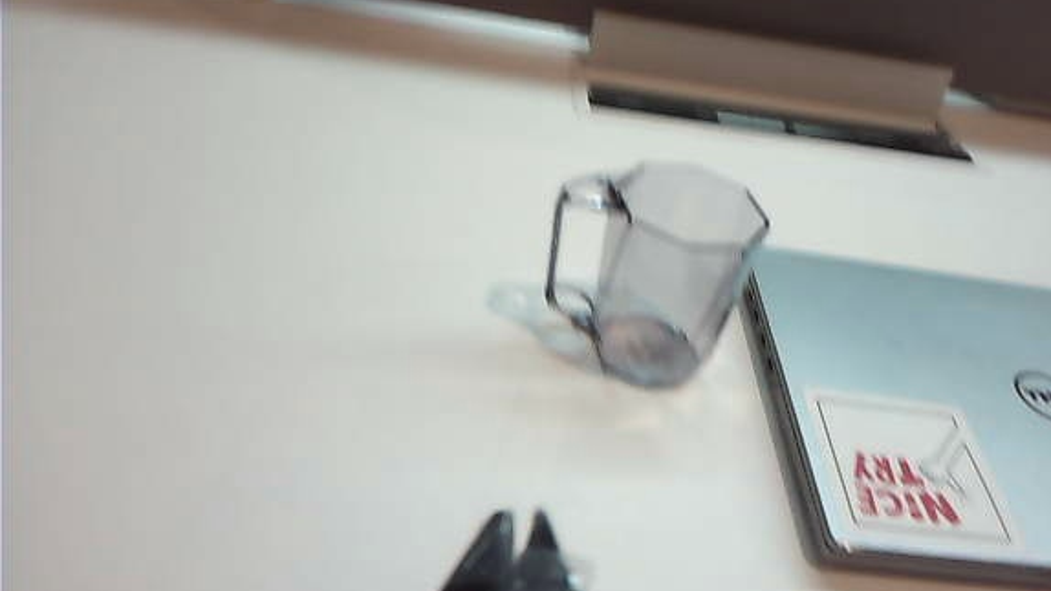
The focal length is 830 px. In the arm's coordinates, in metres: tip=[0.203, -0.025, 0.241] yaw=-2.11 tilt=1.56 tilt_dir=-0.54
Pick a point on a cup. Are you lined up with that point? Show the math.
Cup: at (693, 286)
Going straight down, the gripper lands: below the picture
Error right in the picture ≈ 0.077 m
Error up in the picture ≈ 0.270 m
Picture right, in the arm's axes = (cos(yaw), sin(yaw)) = (cos(-2.11), sin(-2.11)) = (-0.513, -0.858)
Picture up, in the arm's axes = (-sin(yaw), cos(yaw)) = (0.858, -0.513)
Move = error right * picture right + error up * picture up = 0.077 * (-0.513, -0.858) + 0.270 * (0.858, -0.513) = (0.192, -0.205) m
Goal = tip + move = (0.203, -0.025) + (0.192, -0.205) = (0.395, -0.230) m
Distance to move = sqrt(0.192^2 + (-0.205)^2) = 0.281 m
Lined up (within 0.02 m)? 0.281 >= 0.02, so no
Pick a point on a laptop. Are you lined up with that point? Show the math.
Laptop: at (975, 429)
Going straight down, the gripper lands: below the picture
Error right in the picture ≈ 0.246 m
Error up in the picture ≈ 0.271 m
Picture right, in the arm's axes = (cos(yaw), sin(yaw)) = (cos(-2.11), sin(-2.11)) = (-0.513, -0.858)
Picture up, in the arm's axes = (-sin(yaw), cos(yaw)) = (0.858, -0.513)
Move = error right * picture right + error up * picture up = 0.246 * (-0.513, -0.858) + 0.271 * (0.858, -0.513) = (0.106, -0.350) m
Goal = tip + move = (0.203, -0.025) + (0.106, -0.350) = (0.309, -0.375) m
Distance to move = sqrt(0.106^2 + (-0.350)^2) = 0.366 m
Lined up (within 0.02 m)? 0.366 >= 0.02, so no
